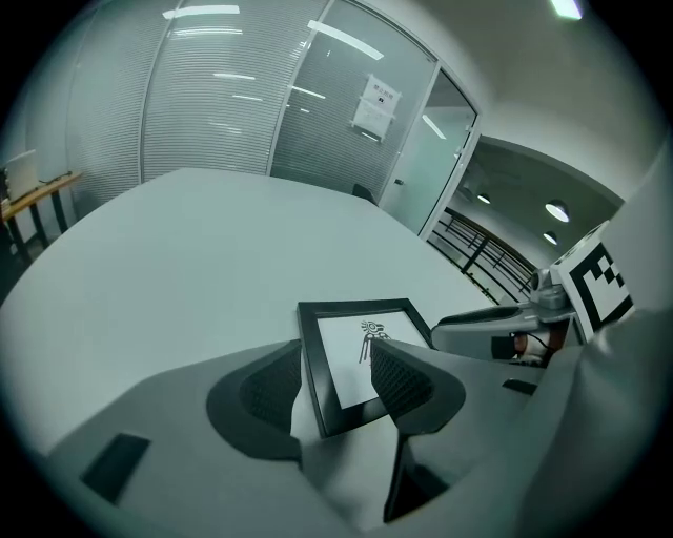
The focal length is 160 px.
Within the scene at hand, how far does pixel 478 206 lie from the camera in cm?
535.5

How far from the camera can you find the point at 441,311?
25.9 cm

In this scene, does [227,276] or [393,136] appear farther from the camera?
[393,136]

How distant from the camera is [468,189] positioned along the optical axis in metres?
4.129

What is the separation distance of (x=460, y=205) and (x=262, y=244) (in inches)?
327.79

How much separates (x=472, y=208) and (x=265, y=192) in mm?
8320

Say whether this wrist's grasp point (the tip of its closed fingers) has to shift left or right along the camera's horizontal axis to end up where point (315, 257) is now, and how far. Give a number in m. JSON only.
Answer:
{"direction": "left", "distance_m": 0.047}

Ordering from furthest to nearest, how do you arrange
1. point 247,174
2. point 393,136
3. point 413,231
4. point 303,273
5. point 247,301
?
1. point 413,231
2. point 393,136
3. point 247,174
4. point 303,273
5. point 247,301

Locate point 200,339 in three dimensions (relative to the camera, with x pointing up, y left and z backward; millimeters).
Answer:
(-67, 124, -108)

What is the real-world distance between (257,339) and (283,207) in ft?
1.210

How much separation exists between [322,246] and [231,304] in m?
0.195

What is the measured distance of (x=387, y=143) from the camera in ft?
4.027

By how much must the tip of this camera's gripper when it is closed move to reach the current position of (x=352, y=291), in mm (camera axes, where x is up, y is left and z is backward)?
(15, -13, -121)

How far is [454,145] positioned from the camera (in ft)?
4.814

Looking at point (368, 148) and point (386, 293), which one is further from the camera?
point (368, 148)

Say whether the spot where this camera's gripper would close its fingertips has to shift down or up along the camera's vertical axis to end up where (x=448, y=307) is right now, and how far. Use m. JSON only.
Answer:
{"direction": "down", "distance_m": 0.031}

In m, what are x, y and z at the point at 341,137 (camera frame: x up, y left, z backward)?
(1.053, -0.019, -1.088)

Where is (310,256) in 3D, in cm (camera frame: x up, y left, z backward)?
(1.5, 4.8, -26.5)

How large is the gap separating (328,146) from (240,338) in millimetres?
1431

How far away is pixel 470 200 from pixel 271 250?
8.432 metres

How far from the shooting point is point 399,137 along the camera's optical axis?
1.212 metres

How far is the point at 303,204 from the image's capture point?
0.477m

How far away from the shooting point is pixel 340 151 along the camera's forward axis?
45.95 inches

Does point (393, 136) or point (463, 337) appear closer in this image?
point (463, 337)

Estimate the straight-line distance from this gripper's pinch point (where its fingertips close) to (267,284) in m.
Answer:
0.128

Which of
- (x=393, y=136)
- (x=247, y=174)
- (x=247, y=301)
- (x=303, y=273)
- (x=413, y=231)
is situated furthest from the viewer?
(x=413, y=231)

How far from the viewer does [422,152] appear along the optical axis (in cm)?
144.9
